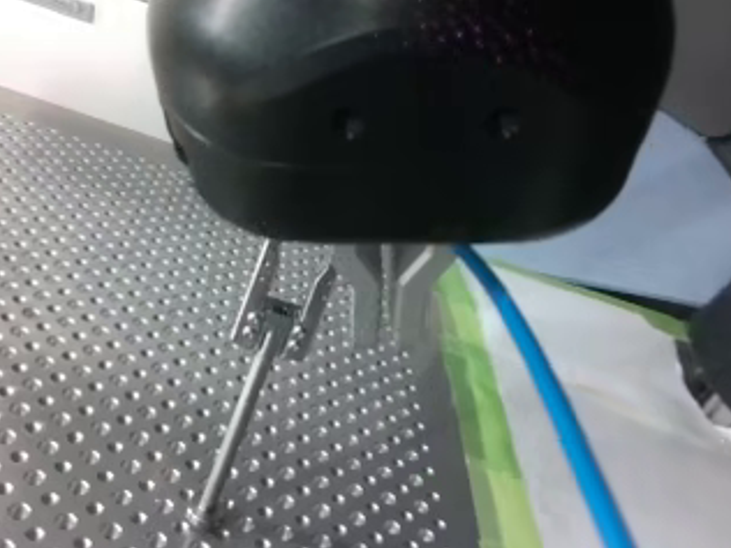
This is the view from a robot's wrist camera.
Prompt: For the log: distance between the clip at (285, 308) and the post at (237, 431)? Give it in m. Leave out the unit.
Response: 0.065

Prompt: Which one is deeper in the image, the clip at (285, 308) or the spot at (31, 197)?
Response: spot at (31, 197)

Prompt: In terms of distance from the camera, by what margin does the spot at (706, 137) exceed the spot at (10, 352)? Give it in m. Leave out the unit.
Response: 0.805

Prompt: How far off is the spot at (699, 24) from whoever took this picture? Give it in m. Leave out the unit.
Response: 1.181

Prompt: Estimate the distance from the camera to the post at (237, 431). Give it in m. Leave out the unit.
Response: 0.305

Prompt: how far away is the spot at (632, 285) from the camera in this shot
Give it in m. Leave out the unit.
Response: 0.850

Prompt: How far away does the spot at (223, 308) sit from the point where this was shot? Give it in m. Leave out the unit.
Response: 0.493

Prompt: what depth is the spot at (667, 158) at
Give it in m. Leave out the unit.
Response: 1.089

